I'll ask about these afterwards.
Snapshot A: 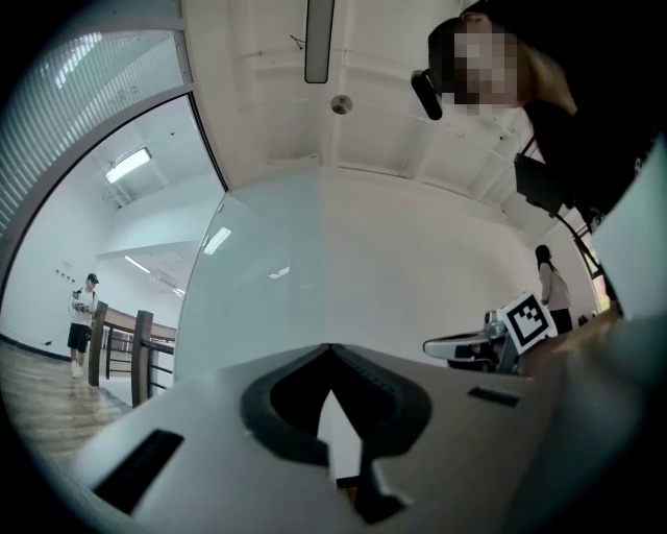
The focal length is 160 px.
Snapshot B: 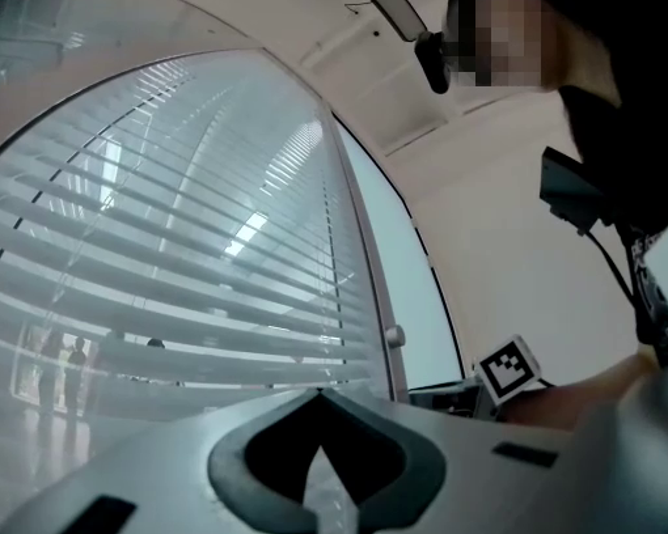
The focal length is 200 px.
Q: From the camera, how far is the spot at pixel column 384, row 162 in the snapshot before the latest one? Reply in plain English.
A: Depth: 228.7 centimetres.
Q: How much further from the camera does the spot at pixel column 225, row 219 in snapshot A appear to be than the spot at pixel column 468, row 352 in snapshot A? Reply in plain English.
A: Looks like 82.4 centimetres.
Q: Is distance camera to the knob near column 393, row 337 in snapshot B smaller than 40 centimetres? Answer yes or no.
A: yes
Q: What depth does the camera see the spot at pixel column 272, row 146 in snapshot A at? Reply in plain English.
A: Roughly 203.8 centimetres.
